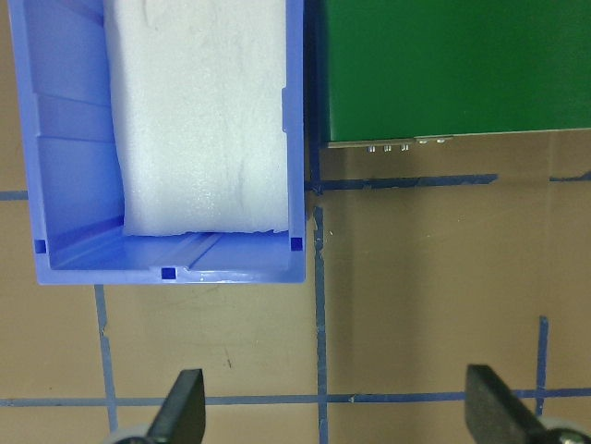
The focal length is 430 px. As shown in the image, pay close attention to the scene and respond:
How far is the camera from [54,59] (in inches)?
12.83

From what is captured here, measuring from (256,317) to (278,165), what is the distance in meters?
0.170

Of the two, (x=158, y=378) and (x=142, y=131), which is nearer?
(x=142, y=131)

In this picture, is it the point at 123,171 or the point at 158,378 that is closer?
the point at 123,171

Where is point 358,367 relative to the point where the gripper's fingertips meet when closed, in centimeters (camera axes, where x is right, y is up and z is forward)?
(5.4, -10.1, 31.1)

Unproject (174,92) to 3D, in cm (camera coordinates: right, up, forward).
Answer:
(-11.5, 12.2, 39.8)

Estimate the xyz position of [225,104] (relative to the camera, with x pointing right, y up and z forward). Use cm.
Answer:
(-6.7, 11.1, 39.9)

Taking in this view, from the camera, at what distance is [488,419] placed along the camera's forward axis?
0.414 feet

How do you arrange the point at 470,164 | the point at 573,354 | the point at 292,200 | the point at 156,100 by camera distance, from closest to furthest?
the point at 292,200 → the point at 156,100 → the point at 470,164 → the point at 573,354

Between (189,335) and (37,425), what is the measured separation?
0.215 meters

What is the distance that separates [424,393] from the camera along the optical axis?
1.559 ft

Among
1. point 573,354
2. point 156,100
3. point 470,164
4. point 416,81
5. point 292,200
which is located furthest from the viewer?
point 573,354

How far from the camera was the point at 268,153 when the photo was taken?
0.405 metres

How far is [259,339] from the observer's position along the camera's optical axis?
469mm

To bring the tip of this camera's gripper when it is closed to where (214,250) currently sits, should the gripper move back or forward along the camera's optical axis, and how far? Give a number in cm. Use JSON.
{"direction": "forward", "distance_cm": 20.9}

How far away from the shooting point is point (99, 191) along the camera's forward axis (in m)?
0.385

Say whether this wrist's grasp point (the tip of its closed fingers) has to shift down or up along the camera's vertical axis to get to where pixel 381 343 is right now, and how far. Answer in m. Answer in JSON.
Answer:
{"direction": "down", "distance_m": 0.073}

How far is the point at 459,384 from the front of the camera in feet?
1.549

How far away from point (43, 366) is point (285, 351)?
0.900 feet

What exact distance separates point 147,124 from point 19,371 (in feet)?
1.061

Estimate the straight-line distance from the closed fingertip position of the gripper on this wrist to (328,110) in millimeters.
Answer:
250

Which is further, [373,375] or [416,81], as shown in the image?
[373,375]

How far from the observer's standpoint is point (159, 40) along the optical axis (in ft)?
1.285

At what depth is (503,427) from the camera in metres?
0.117

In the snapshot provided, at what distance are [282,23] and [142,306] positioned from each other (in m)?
0.322

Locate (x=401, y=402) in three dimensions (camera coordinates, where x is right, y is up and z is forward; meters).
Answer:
(0.115, -0.199, 0.477)

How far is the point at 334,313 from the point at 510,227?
20.4 centimetres
